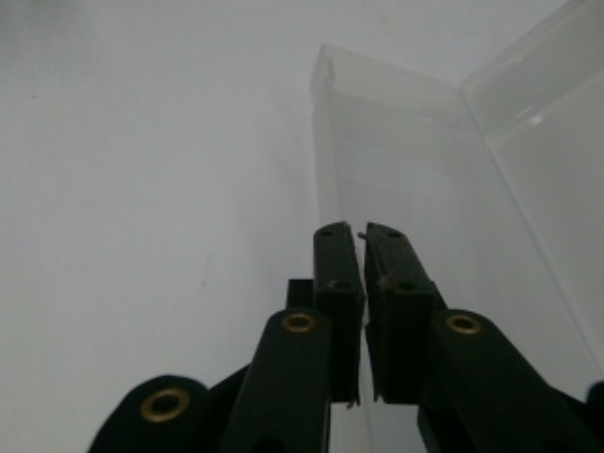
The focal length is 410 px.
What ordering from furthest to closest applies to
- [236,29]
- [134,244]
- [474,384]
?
1. [236,29]
2. [134,244]
3. [474,384]

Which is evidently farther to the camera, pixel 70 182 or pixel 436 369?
pixel 70 182

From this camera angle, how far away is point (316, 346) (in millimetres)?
66

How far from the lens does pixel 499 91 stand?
0.589 feet

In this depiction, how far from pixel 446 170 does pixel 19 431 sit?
0.604 ft

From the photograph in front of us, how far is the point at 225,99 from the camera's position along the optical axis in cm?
21.2

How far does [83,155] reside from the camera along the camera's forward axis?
0.190m

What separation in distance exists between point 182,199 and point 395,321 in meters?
0.135

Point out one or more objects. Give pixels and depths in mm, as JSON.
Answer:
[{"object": "box", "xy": [521, 216], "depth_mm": 160}]

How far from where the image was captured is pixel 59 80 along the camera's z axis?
210mm

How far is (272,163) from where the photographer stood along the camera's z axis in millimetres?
195

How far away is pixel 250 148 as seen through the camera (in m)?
0.198

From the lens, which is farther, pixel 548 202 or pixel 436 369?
pixel 548 202

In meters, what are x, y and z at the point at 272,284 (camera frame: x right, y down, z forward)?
(-0.012, 0.023, 0.167)

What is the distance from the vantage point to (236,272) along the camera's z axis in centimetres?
16.8

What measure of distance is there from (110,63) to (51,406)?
6.57 inches

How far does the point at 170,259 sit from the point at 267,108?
9.2cm

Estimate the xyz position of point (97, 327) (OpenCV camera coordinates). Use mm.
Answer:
(-76, 38, 155)
